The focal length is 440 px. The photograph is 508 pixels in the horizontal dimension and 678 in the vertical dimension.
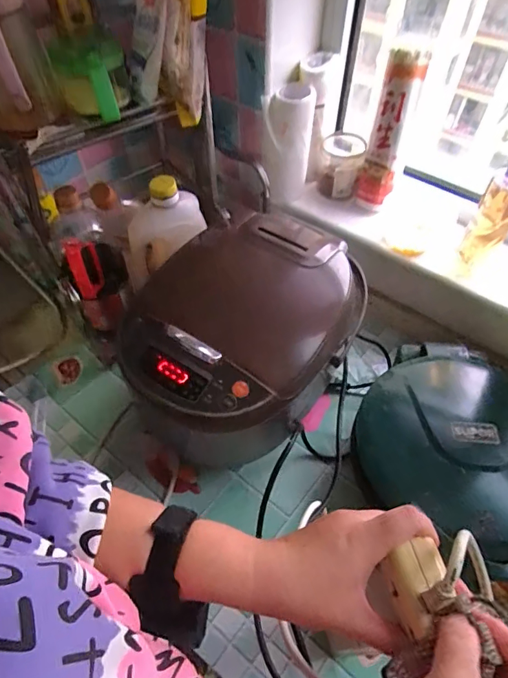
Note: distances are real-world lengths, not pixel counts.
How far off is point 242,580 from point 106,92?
58.6 centimetres

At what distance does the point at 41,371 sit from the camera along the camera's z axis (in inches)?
31.23

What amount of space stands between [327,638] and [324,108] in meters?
0.82

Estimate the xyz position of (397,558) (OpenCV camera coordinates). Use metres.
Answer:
(0.099, 0.152, 0.302)

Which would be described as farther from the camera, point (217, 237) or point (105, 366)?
point (105, 366)

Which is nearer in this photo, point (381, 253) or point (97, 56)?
point (97, 56)

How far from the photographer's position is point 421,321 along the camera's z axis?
794 millimetres

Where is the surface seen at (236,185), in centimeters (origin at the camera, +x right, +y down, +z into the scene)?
(-3.6, -31.3, 90.9)

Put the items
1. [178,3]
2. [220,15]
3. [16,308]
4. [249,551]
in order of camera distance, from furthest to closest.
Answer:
[16,308] → [220,15] → [178,3] → [249,551]

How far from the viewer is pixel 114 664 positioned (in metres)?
0.21

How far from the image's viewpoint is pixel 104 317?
29.68 inches

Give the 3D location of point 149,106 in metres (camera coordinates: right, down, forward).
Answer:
(-0.144, -0.320, 0.615)

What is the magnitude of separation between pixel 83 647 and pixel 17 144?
1.797 feet

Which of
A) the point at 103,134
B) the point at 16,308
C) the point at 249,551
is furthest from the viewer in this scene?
the point at 16,308

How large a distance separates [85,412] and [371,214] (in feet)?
2.05

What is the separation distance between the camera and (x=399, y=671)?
279mm

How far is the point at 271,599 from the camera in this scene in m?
0.30

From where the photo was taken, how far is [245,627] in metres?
0.55

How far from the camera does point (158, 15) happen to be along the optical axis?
0.59 m

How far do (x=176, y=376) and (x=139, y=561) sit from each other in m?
0.24

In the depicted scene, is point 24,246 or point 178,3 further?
point 24,246

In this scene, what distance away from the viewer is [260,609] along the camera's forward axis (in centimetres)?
29.8

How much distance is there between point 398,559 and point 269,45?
2.395ft
